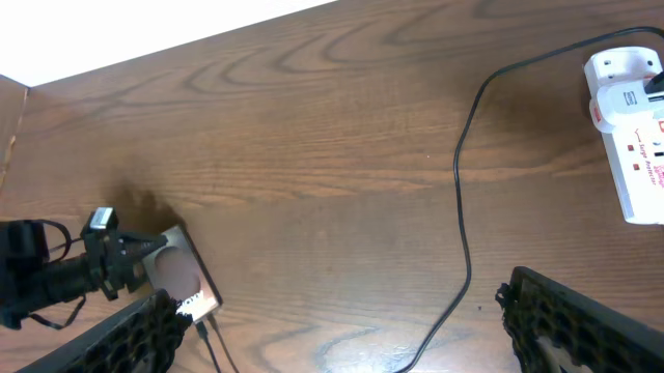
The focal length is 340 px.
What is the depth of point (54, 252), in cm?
66.7
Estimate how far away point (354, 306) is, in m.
0.448
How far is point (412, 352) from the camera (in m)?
0.412
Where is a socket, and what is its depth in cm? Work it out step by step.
Location: (631, 139)
Endpoints: (624, 47), (624, 218)
Size in pixels = 218 - 47 = 171 px
True size ~ 20.0 cm
Distance = focal length * true size / size in pixels = 340 * 20.0 / 171 = 39.8 cm
